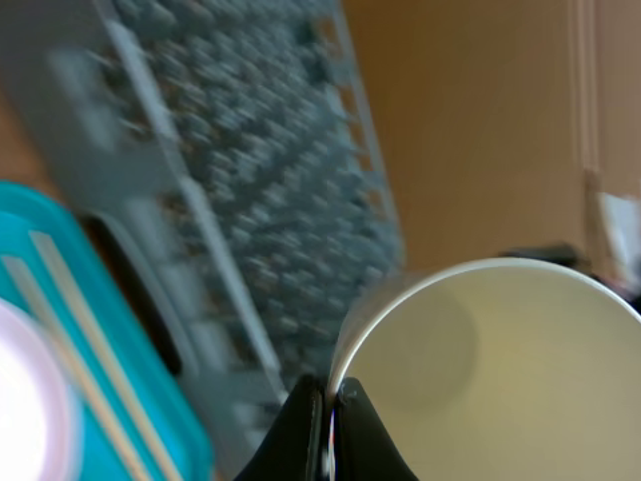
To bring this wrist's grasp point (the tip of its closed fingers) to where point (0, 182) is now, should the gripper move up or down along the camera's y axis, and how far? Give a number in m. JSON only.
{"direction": "up", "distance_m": 0.068}

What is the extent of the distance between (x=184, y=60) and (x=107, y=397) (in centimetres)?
29.5

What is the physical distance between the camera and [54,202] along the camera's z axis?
0.283 m

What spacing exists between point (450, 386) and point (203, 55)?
0.403 meters

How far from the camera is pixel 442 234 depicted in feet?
2.898

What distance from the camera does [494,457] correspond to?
0.119m

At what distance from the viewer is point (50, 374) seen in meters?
0.262

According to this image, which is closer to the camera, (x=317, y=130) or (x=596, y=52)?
(x=317, y=130)

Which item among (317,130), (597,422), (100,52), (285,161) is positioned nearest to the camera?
(597,422)

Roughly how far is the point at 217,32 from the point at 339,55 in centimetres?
27.9

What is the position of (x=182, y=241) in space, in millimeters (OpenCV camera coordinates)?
(-96, 0, 305)

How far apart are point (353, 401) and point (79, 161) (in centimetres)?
27.9

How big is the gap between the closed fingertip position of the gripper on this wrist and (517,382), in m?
0.061

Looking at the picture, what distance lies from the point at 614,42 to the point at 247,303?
28.23 inches

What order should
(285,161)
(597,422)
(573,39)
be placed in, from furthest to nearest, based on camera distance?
(573,39)
(285,161)
(597,422)

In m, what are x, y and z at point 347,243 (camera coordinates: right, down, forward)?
(0.043, 0.005, 0.678)

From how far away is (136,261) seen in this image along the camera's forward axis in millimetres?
319

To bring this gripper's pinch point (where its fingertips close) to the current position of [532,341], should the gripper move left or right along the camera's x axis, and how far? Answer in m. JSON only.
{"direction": "right", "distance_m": 0.057}

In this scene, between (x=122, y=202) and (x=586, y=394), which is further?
(x=122, y=202)

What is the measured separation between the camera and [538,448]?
0.115 metres

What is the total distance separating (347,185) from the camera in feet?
2.297

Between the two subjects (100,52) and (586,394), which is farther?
(100,52)

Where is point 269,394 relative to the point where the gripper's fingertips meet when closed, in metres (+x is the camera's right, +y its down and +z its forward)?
(-0.043, 0.092, 0.259)

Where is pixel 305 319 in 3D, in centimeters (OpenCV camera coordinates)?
(-1.9, 10.1, 55.2)

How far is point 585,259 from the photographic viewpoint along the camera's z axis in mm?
832

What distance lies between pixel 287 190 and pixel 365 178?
0.233 m

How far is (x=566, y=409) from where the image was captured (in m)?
0.115
